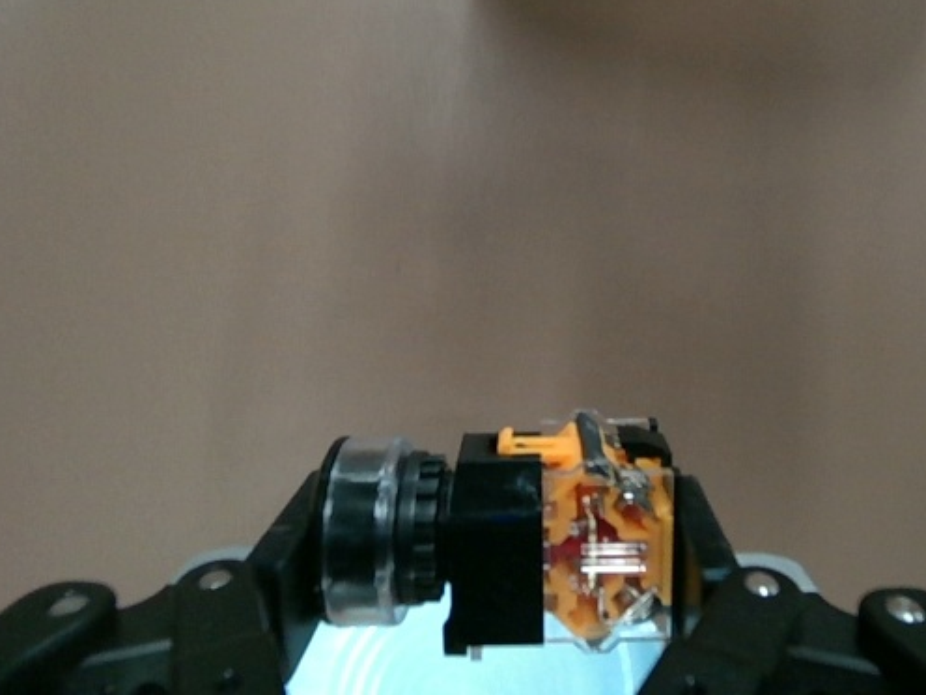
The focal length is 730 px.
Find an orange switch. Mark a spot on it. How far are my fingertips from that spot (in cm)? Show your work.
Where the fingertips would meet: pixel (503, 528), depth ≈ 16.4 cm
Orange switch: pixel (607, 542), depth ≈ 13.0 cm
Ahead = object depth - fingertip depth = 13.0 - 16.4 = -3.4 cm
Right of the fingertips ≈ 2.1 cm
Down from the fingertips ≈ -1.0 cm
Distance = √(ahead² + right² + down²) = √((-3.4)² + 2.1² + (-1.0)²) = 4.1 cm
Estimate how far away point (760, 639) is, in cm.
9.6
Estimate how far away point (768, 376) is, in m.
0.359
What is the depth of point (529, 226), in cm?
35.3
